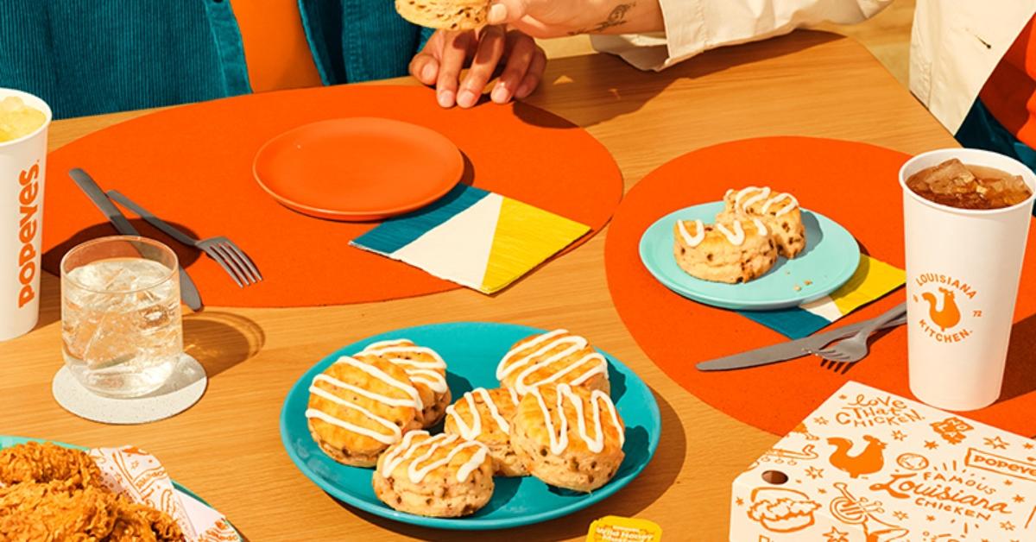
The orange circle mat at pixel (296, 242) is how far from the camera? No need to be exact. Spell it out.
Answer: one hundred twenty-five centimetres
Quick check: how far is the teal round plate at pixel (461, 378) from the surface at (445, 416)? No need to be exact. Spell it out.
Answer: six centimetres
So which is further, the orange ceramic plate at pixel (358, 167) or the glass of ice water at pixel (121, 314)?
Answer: the orange ceramic plate
